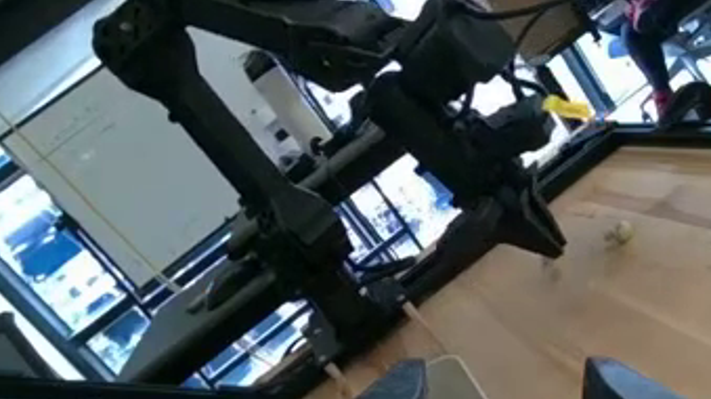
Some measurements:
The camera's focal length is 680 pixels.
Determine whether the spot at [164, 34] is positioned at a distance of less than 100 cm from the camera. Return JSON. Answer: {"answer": true}
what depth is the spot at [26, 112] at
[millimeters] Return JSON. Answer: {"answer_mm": 3772}
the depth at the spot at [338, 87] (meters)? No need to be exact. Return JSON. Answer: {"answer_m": 0.56}
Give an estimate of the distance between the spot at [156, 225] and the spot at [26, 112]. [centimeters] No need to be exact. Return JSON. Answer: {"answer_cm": 89}
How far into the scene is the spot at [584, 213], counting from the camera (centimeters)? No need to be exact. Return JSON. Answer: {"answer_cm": 67}
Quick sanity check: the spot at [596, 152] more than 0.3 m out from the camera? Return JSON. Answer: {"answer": true}
